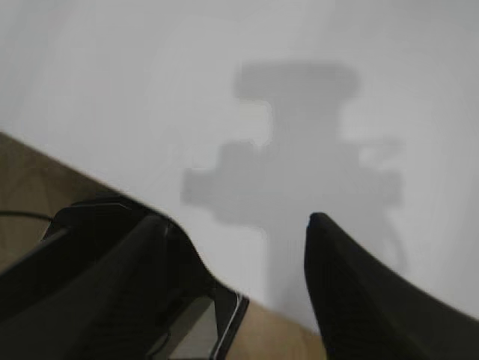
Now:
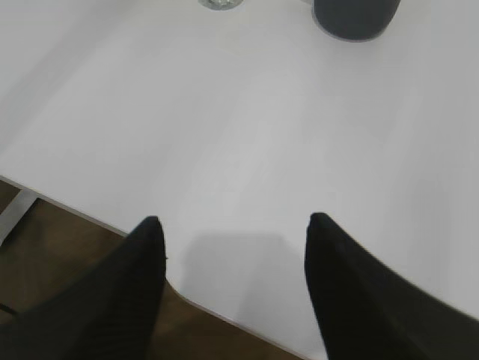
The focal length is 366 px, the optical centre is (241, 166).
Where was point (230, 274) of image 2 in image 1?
[269, 266]
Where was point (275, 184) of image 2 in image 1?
[325, 161]
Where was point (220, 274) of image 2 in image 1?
[258, 265]
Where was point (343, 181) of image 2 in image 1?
[413, 159]
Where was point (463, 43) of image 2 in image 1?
out of view
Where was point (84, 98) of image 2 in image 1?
[95, 39]
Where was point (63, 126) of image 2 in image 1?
[77, 79]
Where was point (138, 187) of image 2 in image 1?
[168, 162]
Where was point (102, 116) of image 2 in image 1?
[119, 65]
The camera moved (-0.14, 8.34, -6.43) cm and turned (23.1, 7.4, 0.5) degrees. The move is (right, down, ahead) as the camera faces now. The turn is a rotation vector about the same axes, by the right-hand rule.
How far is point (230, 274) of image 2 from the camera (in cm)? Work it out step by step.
In image 1: (269, 266)
Lens distortion: small
With the camera's turn undone = (269, 266) rotated by (-23.1, -7.4, -0.5) degrees = (224, 456)
Disparity in y = 456 − 274 = 182 px
Pixels from centre = 456 − 166 = 290 px
Depth = (focal length × move down − pixels from centre × move ahead) ÷ disparity = (366 × 8.34 − 290 × (-6.43)) ÷ 182 = (3052.44 − (-1864.7)) ÷ 182 = 4917.14 ÷ 182 = 27.0 cm
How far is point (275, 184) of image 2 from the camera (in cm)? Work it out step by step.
In image 1: (325, 161)
Lens distortion: small
With the camera's turn undone = (325, 161) rotated by (-23.1, -7.4, -0.5) degrees = (281, 314)
Disparity in y = 314 − 184 = 130 px
Pixels from centre = 314 − 166 = 148 px
Depth = (focal length × move down − pixels from centre × move ahead) ÷ disparity = (366 × 8.34 − 148 × (-6.43)) ÷ 130 = (3052.44 − (-951.64)) ÷ 130 = 4004.08 ÷ 130 = 30.8 cm
